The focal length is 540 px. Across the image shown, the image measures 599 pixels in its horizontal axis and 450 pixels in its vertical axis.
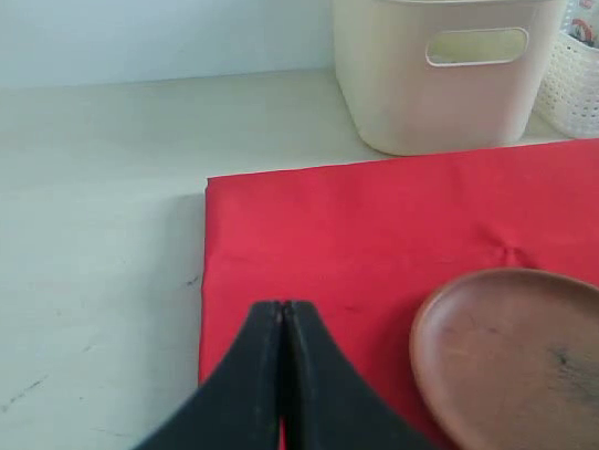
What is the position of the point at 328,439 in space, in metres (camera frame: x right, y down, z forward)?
(0.004, 0.026, 0.069)

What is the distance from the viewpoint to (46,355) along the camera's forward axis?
31.5 centimetres

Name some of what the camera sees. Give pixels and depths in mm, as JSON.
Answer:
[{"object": "bin", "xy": [443, 54], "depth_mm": 575}, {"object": "plate", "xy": [532, 375], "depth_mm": 287}]

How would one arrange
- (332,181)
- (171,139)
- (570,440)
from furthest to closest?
(171,139), (332,181), (570,440)

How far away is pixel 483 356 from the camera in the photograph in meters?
0.295

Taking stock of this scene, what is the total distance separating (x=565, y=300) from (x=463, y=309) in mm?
56

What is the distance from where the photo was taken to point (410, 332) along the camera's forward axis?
1.039ft

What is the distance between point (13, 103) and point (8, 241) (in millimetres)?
257

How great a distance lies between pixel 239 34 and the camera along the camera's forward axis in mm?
613

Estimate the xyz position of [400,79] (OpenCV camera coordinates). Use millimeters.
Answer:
(82, -118, 437)

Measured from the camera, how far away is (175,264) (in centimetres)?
37.4

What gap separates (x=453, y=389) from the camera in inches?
11.03

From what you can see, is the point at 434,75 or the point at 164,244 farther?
the point at 434,75

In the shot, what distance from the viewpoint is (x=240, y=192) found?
41.8 cm

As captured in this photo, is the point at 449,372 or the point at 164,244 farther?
the point at 164,244

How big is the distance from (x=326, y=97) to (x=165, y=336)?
0.350 m

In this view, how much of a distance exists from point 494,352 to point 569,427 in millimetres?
48

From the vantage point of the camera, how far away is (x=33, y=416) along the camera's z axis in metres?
0.284
